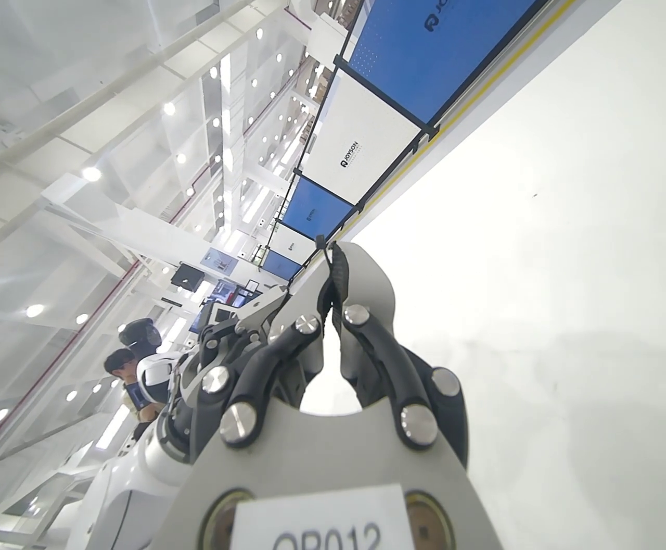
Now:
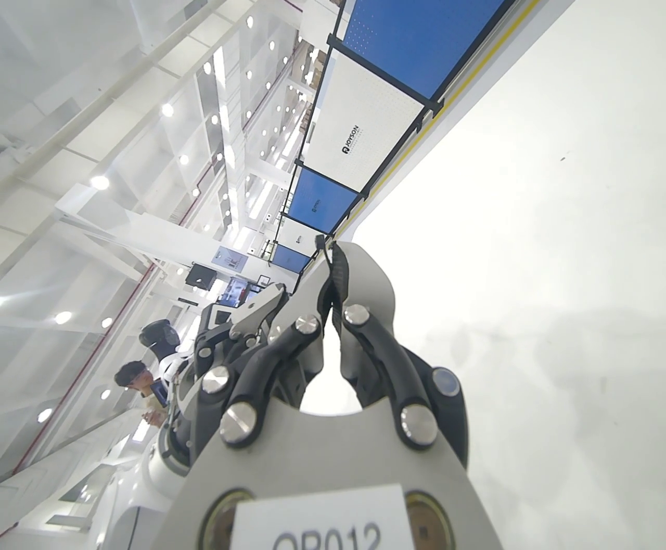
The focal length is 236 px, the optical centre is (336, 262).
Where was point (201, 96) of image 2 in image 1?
[205, 99]
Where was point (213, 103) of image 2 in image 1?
[216, 106]
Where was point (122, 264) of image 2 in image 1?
[104, 259]
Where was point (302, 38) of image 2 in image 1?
[308, 54]
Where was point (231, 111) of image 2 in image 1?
[233, 115]
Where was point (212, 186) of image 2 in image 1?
[207, 187]
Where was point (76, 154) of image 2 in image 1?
[70, 143]
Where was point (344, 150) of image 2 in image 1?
[343, 163]
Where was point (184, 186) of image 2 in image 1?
[179, 184]
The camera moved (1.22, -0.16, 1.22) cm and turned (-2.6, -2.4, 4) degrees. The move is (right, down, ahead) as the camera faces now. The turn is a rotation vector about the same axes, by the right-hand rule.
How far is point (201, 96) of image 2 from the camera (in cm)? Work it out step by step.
In image 1: (205, 99)
Lens distortion: small
Corrected for the turn = (205, 99) rotated by (2.6, 2.4, -4) degrees = (202, 96)
Shift in x = 202 − 201 = 1 px, too small to triangulate
Depth ≈ 630.0 cm
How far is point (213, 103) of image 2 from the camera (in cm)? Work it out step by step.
In image 1: (216, 106)
Lens distortion: small
Corrected for the turn = (216, 106) rotated by (2.6, 2.4, -4) degrees = (214, 102)
Shift in x = 214 − 213 = 1 px, too small to triangulate
Depth ≈ 672.4 cm
